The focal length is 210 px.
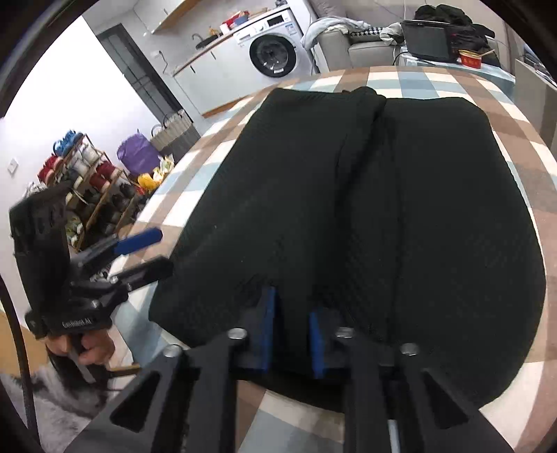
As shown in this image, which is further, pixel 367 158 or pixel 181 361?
pixel 367 158

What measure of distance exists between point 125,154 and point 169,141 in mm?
386

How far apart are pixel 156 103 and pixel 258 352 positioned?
10.521 feet

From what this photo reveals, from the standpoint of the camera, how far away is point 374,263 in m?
0.123

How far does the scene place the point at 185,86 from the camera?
2.201m

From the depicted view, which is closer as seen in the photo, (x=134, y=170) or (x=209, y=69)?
(x=134, y=170)

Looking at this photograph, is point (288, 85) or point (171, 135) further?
point (171, 135)

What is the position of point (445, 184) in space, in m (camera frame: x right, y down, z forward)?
(0.128, -0.044, 0.133)

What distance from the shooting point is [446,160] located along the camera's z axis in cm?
14.2

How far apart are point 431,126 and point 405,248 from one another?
0.154 metres

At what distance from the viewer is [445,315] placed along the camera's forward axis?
0.092 metres

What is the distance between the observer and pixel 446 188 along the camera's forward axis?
0.130m

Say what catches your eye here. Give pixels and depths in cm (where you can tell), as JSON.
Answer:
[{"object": "checked cloth", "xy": [522, 146]}, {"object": "black knitted garment", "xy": [383, 209], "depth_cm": 14.1}, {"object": "basket", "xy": [174, 129], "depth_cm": 134.5}]

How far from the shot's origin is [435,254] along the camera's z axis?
112 millimetres

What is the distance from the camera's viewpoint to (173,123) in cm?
131.5

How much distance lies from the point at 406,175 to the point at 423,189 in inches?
0.78

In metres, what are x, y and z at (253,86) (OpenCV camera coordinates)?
(-0.398, -1.823, 2.051)

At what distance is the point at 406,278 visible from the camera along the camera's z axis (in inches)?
4.42
